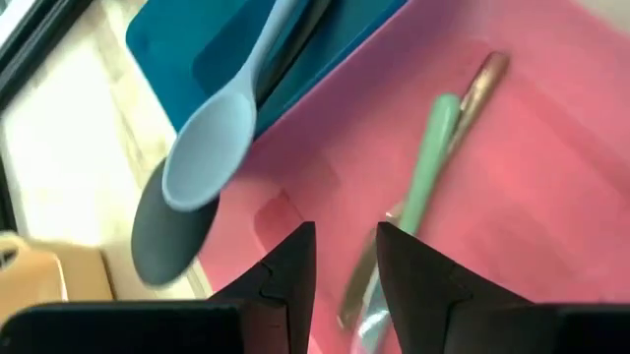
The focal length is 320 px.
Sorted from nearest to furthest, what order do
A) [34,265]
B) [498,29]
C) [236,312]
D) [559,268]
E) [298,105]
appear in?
[236,312], [559,268], [498,29], [298,105], [34,265]

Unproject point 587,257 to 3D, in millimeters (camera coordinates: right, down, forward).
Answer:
(152, 44, 178)

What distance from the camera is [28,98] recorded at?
0.468m

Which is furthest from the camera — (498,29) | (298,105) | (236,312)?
(298,105)

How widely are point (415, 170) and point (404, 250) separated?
148mm

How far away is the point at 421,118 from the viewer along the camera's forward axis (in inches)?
9.04

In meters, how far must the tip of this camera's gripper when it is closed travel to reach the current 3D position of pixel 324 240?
0.138

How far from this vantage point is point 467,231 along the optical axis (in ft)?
0.673

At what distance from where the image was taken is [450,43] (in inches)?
9.02

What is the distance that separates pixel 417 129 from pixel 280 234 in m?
0.136

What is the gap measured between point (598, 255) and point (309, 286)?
7.26 inches

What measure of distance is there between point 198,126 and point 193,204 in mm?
54

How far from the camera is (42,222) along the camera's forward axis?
40.3cm

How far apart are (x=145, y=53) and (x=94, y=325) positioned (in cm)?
31.4

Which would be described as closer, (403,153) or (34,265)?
(403,153)

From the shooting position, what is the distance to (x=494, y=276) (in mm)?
195

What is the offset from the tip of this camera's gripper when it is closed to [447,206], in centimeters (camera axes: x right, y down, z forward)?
(7.6, -0.2, 10.3)

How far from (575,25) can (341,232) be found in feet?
0.669

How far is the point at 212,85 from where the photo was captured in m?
0.317

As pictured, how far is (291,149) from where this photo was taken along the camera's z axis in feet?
0.887

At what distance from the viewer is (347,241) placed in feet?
0.777

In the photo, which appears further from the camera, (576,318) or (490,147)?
(490,147)

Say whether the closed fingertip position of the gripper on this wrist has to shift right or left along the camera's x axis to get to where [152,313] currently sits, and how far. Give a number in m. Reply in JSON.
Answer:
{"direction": "left", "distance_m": 0.029}

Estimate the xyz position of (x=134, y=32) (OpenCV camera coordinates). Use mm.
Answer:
(-160, -129, 276)

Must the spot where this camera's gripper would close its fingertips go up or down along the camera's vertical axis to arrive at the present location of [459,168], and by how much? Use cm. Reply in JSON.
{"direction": "up", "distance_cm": 2.7}

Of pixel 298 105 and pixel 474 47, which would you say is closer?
pixel 474 47

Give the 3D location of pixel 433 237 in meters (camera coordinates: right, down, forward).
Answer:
(0.077, 0.038, 0.213)
